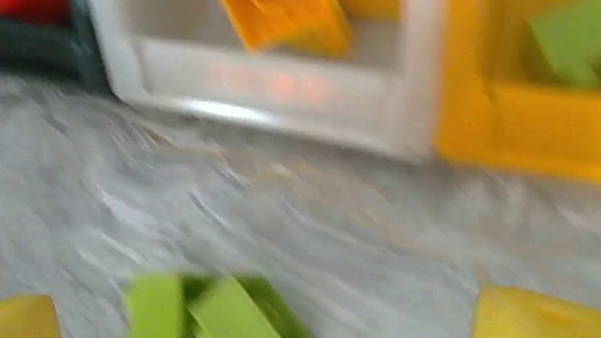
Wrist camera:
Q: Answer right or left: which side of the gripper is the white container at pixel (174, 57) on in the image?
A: left
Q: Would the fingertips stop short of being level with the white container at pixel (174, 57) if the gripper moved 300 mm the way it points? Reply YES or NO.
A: NO
